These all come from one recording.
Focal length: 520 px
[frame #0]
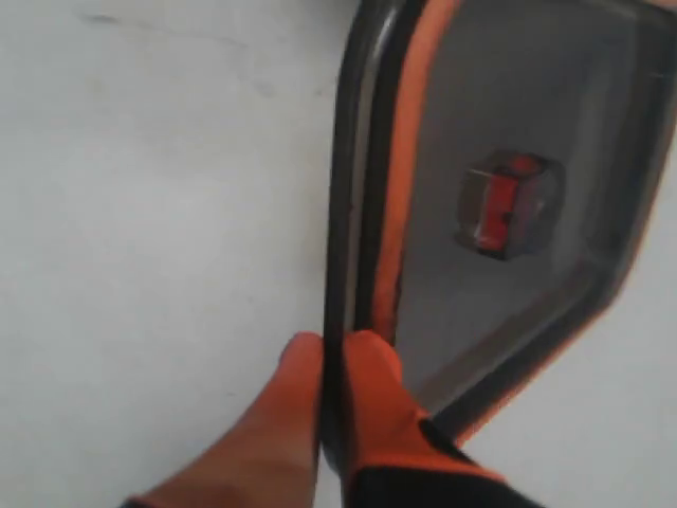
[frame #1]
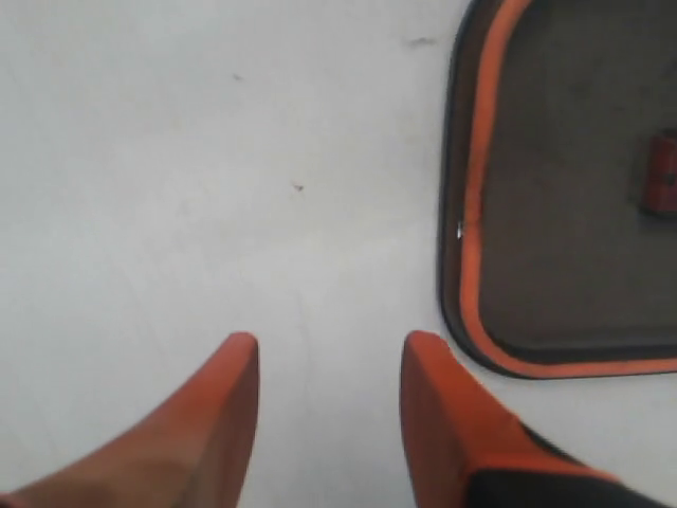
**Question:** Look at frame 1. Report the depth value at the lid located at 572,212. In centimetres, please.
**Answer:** Seen from the camera, the lid located at 572,212 lies at a depth of 18.7 centimetres.

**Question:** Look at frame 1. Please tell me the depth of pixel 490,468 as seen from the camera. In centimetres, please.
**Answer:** Pixel 490,468 appears at a camera distance of 6.9 centimetres.

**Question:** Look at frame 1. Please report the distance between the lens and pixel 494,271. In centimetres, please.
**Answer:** Pixel 494,271 sits 19.4 centimetres from the camera.

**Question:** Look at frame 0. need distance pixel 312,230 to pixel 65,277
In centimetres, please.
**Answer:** The distance from pixel 312,230 to pixel 65,277 is 9.6 centimetres.

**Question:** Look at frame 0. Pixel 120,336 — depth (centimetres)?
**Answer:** The distance from the camera to pixel 120,336 comes out to 21.4 centimetres.

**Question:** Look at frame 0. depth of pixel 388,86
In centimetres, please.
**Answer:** The scene depth at pixel 388,86 is 9.5 centimetres.

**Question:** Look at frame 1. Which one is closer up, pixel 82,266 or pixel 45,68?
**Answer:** From the camera's viewpoint, the closer of pixel 82,266 and pixel 45,68 is pixel 45,68.

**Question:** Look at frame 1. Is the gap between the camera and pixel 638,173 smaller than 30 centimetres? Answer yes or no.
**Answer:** Yes

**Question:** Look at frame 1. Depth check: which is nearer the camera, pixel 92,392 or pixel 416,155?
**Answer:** Between pixel 92,392 and pixel 416,155, the lens is nearest to pixel 416,155.

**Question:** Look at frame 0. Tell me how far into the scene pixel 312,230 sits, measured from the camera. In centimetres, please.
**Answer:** From where the picture was taken, pixel 312,230 is about 22.1 centimetres away.

